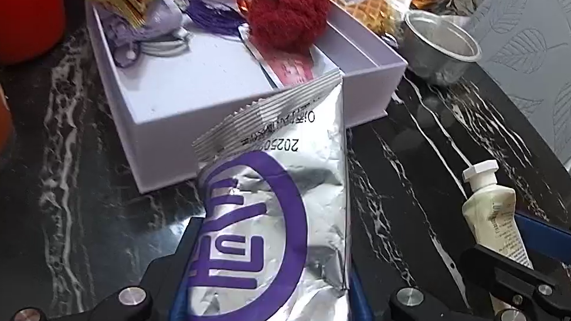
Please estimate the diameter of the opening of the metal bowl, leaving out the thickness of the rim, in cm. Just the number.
8.8
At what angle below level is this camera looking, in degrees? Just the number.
48
